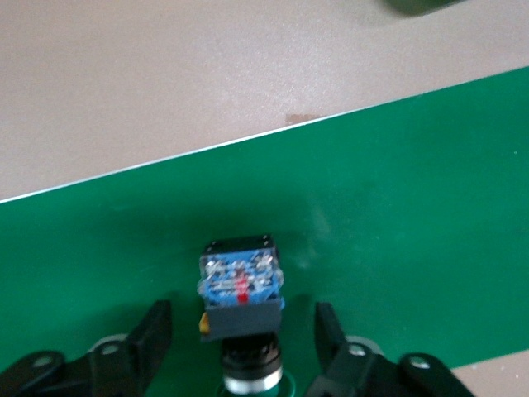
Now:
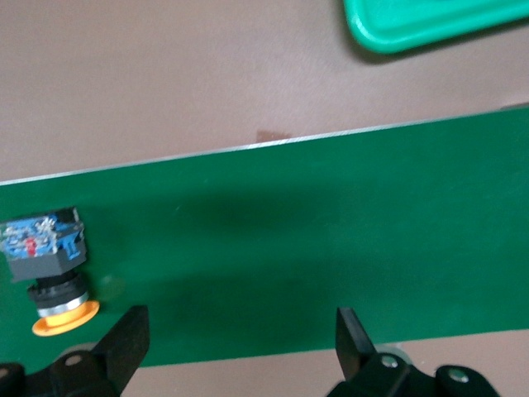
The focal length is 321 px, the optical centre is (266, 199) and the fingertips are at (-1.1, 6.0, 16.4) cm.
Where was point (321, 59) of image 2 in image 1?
[355, 20]
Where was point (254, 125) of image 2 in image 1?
[282, 108]
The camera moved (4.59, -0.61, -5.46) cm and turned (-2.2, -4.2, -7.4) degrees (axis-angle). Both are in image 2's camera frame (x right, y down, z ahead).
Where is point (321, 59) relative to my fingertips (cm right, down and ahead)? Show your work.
Same point in image 1: (355, 20)
Lens distortion: small
Without the rotation = (355, 20) rotated by (2.2, 4.2, 7.4) degrees = (408, 14)
Parallax in x = 408 - 321 = 87 px
Pixels from centre = 408 - 266 = 142 px
Depth = (focal length * move right - pixels from centre * move ahead) / parallax = (321 * 4.59 - 142 * (-5.46)) / 87 = (1473.39 - (-775.32)) / 87 = 2248.71 / 87 = 25.8 cm
Right of the camera = (x - centre x) * depth / focal length = (321 - 266) * 25.8 / 321 = 4.4 cm
Down from the camera = (y - centre y) * depth / focal length = (59 - 199) * 25.8 / 321 = -11.3 cm
From the fingertips = (right, down, depth) - fingertips = (4.4, -11.3, 25.8) - (-1.1, 6.0, 16.4) = (5.5, -17.3, 9.4) cm
Would the fingertips close on that exact spot? no
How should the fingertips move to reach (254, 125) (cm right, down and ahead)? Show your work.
Same point in image 1: (282, 108)
Lens distortion: small
Without the rotation = (282, 108) rotated by (2.2, 4.2, 7.4) degrees = (319, 98)
Parallax in x = 319 - 254 = 65 px
Pixels from centre = 319 - 266 = 53 px
Depth = (focal length * move right - pixels from centre * move ahead) / parallax = (321 * 4.59 - 53 * (-5.46)) / 65 = (1473.39 - (-289.38)) / 65 = 1762.77 / 65 = 27.1 cm
Right of the camera = (x - centre x) * depth / focal length = (254 - 266) * 27.1 / 321 = -1.0 cm
Down from the camera = (y - centre y) * depth / focal length = (125 - 199) * 27.1 / 321 = -6.2 cm
From the fingertips = (right, down, depth) - fingertips = (-1.0, -6.2, 27.1) - (-1.1, 6.0, 16.4) = (0.1, -12.2, 10.7) cm
Would the fingertips close on that exact spot? no
